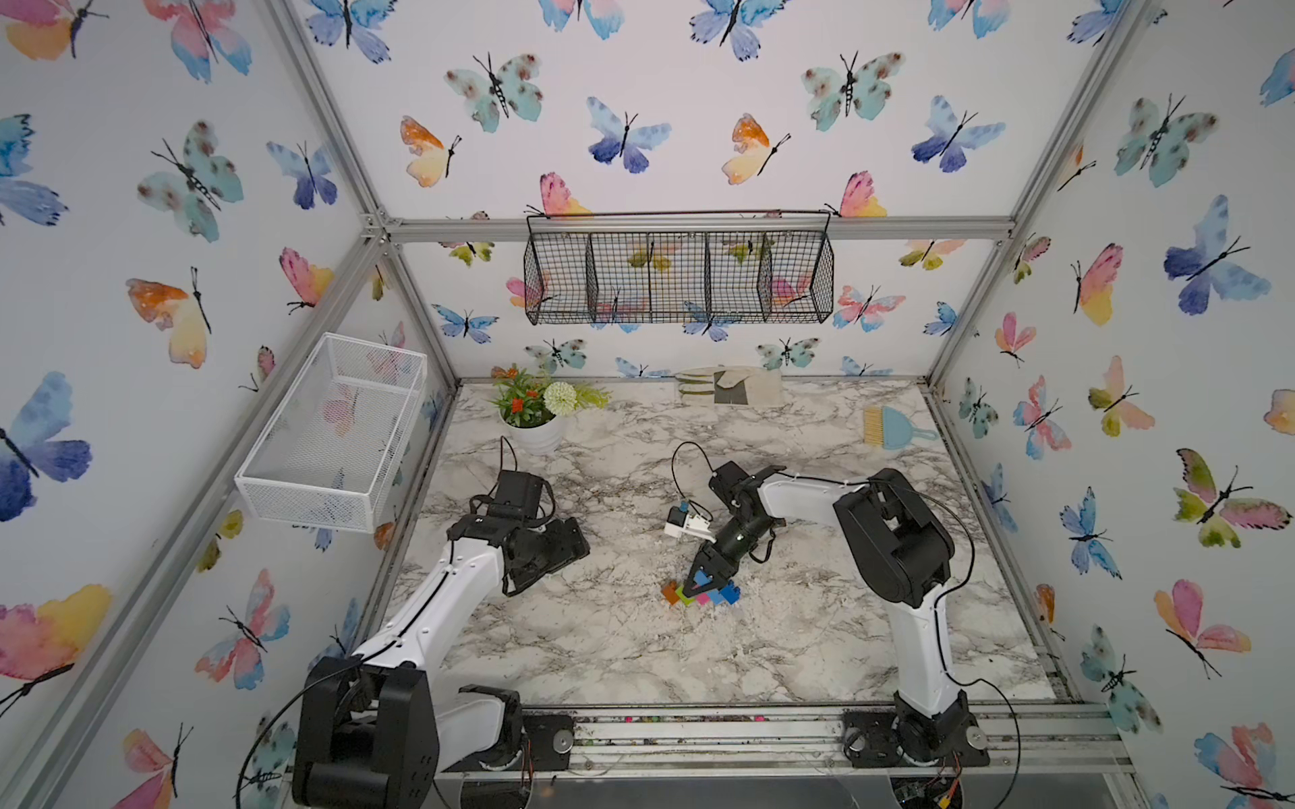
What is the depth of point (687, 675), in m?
0.818
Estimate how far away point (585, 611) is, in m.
0.884
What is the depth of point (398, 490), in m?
1.070
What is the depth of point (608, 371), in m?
1.267
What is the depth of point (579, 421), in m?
1.154
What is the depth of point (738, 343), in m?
1.202
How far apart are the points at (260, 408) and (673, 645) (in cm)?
68.5
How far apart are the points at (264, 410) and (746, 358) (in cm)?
93.4
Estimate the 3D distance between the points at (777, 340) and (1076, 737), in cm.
87.6
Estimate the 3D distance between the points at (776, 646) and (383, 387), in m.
0.780
